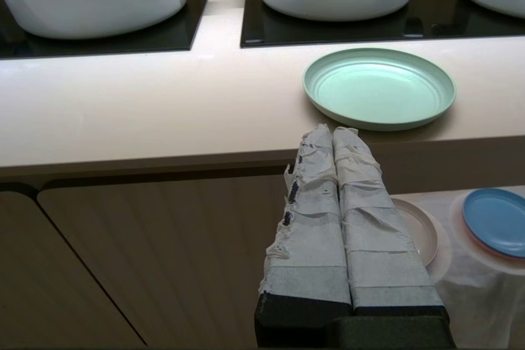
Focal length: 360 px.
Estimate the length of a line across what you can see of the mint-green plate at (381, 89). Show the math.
Physical size ≈ 19.8 cm
Edges: (302, 82), (455, 96)
Apparent size = √((455 − 302)² + (96 − 82)²) = 154 px
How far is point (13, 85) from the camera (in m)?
0.541
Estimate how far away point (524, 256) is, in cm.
77.1
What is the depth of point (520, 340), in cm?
78.7
